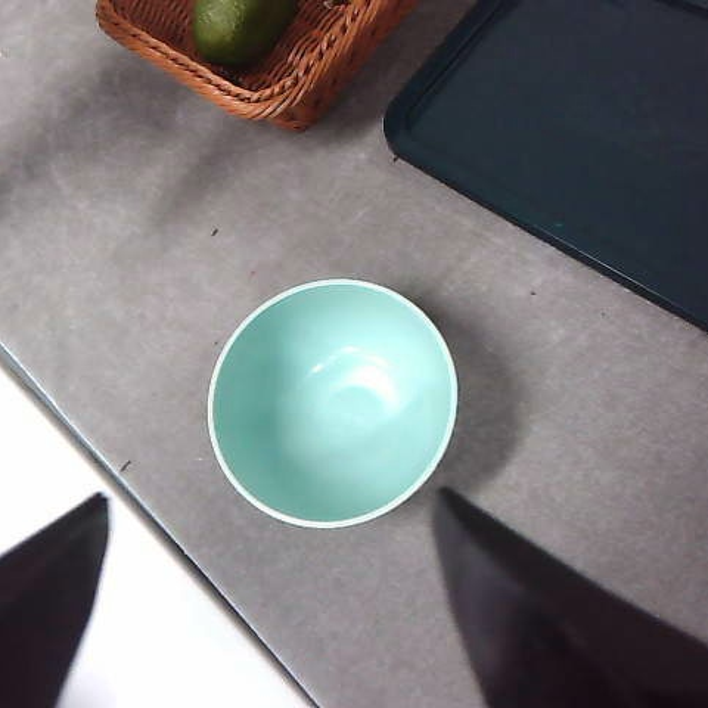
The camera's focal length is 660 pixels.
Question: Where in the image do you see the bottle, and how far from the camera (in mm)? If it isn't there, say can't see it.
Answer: can't see it

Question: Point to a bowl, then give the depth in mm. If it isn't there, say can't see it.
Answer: [332, 403], 365 mm

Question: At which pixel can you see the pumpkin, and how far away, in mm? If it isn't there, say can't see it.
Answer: can't see it

